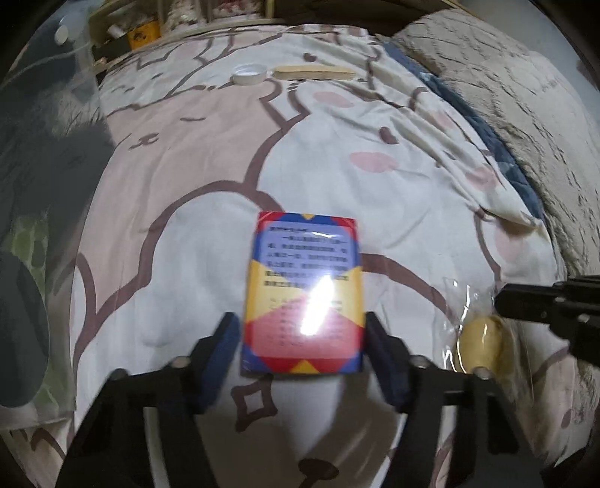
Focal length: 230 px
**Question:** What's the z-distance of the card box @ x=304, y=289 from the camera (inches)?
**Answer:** around 4.4 inches

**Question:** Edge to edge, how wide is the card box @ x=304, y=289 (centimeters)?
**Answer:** around 5.9 centimeters

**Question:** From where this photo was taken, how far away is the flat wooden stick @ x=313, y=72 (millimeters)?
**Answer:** around 258 millimeters

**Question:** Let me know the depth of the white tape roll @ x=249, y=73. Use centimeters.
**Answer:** around 25.4 centimeters

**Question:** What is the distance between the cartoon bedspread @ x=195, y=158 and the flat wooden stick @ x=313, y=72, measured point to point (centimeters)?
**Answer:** around 23.4 centimeters

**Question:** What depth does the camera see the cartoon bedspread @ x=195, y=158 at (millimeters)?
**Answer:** around 172 millimeters

